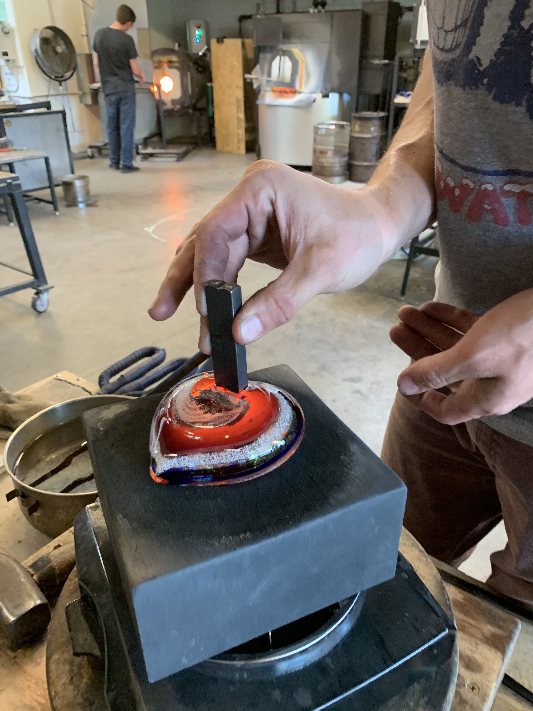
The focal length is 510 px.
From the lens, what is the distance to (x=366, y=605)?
21.5 inches

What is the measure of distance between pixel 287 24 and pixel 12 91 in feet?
10.6

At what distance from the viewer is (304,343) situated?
239 centimetres

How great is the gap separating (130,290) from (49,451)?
185cm

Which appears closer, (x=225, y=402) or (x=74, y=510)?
(x=225, y=402)

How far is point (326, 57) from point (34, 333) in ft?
12.7

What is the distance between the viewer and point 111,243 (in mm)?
3529

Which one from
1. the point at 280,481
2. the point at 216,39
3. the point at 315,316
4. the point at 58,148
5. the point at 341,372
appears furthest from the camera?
the point at 216,39

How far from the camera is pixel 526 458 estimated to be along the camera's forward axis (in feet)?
2.31

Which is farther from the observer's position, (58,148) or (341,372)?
(58,148)

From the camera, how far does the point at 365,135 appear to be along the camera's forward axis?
4.22 m

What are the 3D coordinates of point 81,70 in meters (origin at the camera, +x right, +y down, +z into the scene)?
(-2.21, -3.39, 6.03)

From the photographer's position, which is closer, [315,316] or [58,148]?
[315,316]

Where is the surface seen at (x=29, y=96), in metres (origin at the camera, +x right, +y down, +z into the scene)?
(-2.64, -2.89, 5.64)

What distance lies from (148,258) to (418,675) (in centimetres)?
310

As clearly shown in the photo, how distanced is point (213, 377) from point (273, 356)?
5.43ft

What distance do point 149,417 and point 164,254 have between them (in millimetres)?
2923

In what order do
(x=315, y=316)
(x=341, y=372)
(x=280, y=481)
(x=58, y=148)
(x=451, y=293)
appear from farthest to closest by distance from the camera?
(x=58, y=148)
(x=315, y=316)
(x=341, y=372)
(x=451, y=293)
(x=280, y=481)

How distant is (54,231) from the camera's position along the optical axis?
147 inches

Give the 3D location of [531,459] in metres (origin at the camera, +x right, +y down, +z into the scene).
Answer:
(0.37, 0.14, 0.70)

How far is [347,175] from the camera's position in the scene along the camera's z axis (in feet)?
15.0

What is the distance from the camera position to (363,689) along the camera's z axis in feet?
1.57

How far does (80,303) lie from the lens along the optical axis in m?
2.73
